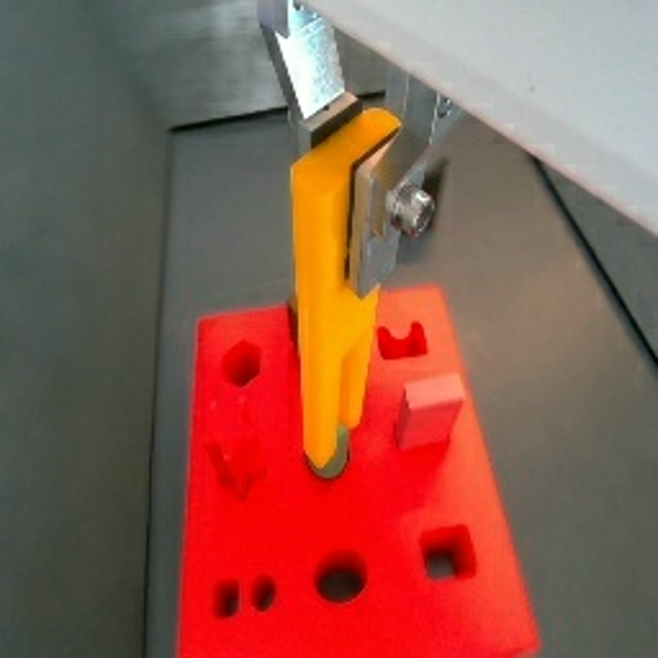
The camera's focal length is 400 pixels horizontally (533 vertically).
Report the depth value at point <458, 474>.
Somewhere near 30.2 centimeters.
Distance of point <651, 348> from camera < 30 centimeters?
No.
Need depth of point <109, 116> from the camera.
It's 49.0 centimeters away.
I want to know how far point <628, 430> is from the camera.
36.8 centimeters or so.
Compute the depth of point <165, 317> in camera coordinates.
Around 43.7 centimeters.
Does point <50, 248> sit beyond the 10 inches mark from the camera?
Yes.
